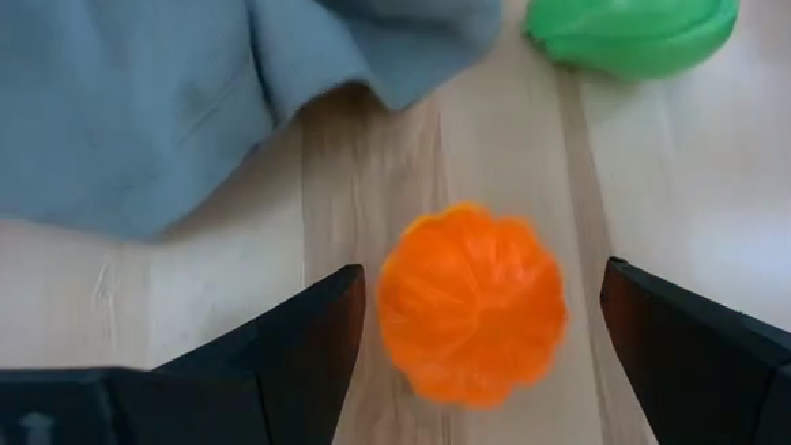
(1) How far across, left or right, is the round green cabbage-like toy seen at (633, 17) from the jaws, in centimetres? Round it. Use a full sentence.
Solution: In the left-right direction, the round green cabbage-like toy seen at (633, 17) is displaced from the claw by 5 centimetres right.
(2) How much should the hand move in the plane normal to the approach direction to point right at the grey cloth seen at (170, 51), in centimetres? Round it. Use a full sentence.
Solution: The alignment correction needed for the grey cloth seen at (170, 51) in the gripper's frame is 7 centimetres left and 5 centimetres up.
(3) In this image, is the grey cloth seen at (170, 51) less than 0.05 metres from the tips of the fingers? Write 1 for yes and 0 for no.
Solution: 0
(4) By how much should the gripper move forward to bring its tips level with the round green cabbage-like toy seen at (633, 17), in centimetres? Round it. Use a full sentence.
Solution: The remaining forward travel before the fingers are even with the round green cabbage-like toy seen at (633, 17) is 4 centimetres.
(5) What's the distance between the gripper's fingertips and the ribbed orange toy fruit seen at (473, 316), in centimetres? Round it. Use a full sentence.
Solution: Distance from the claw tips to the ribbed orange toy fruit seen at (473, 316) is estimated at 1 centimetre.
